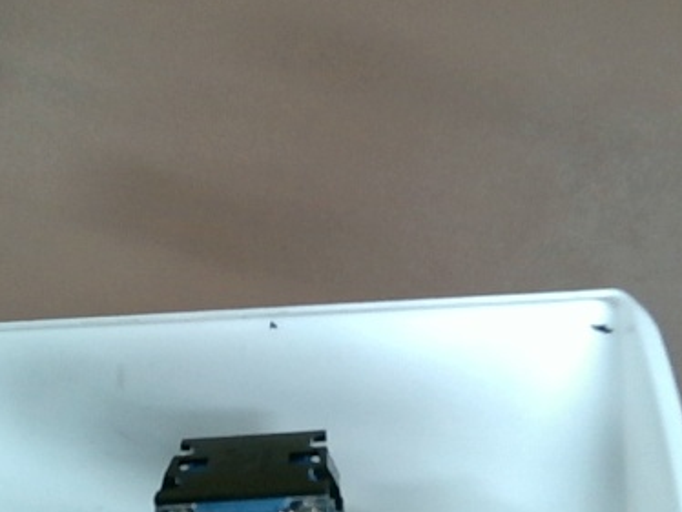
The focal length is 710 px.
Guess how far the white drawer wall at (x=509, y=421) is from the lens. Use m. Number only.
0.195
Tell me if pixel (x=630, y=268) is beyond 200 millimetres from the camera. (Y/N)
Y.
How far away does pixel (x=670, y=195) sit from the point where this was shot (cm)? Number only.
39.1
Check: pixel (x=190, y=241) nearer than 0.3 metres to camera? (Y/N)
N.
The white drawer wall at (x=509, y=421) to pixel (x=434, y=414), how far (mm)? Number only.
21
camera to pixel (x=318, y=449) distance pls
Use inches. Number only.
5.9
